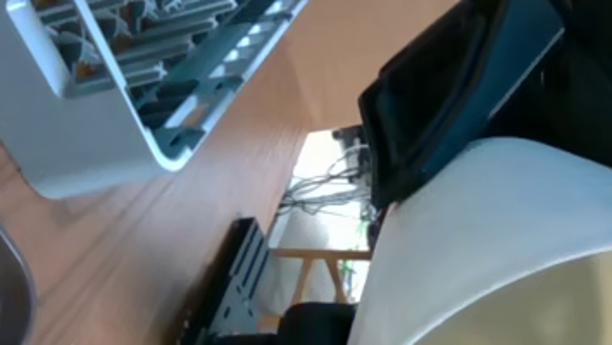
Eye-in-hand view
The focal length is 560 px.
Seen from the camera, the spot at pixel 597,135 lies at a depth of 16.1 centimeters.
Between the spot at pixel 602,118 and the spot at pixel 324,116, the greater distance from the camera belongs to the spot at pixel 324,116.
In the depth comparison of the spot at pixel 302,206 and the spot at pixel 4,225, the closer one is the spot at pixel 4,225.
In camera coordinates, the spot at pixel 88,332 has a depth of 42.7 centimeters.
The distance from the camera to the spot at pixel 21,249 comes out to 38.5 centimeters.
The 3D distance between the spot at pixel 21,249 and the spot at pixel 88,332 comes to 8.4 centimeters.
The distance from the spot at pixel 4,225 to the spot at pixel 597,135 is 35.6 centimeters.
